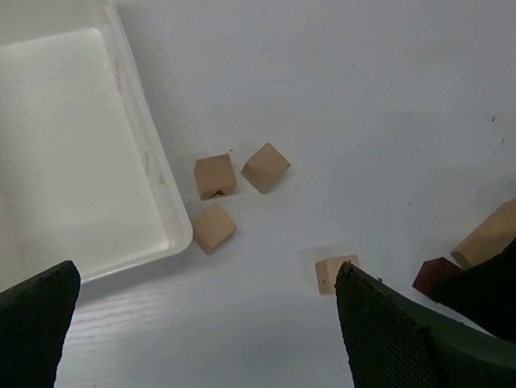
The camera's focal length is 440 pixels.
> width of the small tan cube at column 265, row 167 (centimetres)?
It's about 3.6 centimetres across.
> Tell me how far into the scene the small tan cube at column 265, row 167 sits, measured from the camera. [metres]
I'd say 0.392 metres.
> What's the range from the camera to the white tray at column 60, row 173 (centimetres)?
Close to 39.2 centimetres.
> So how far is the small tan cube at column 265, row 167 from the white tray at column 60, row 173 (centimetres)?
Estimated: 18.2 centimetres.
